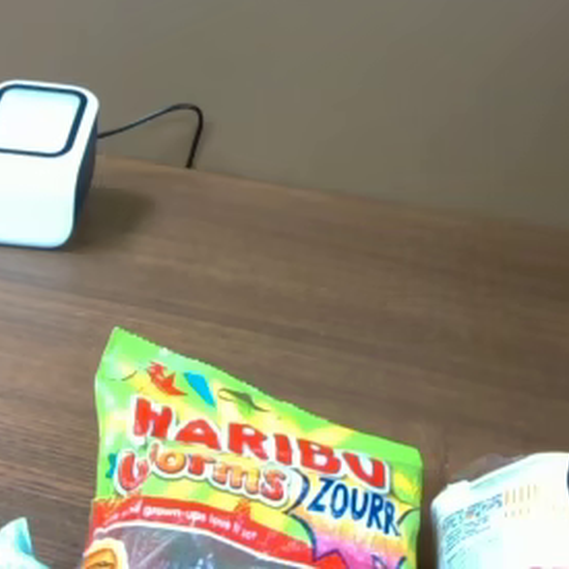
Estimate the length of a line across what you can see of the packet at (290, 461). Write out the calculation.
Real size ≈ 12.9 cm
Edge pixels: (99, 448), (421, 471)
Apparent size = √((421 − 99)² + (471 − 448)²) = 323 px
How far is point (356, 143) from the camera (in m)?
0.62
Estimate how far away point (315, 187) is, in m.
0.65
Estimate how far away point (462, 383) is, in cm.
40.5
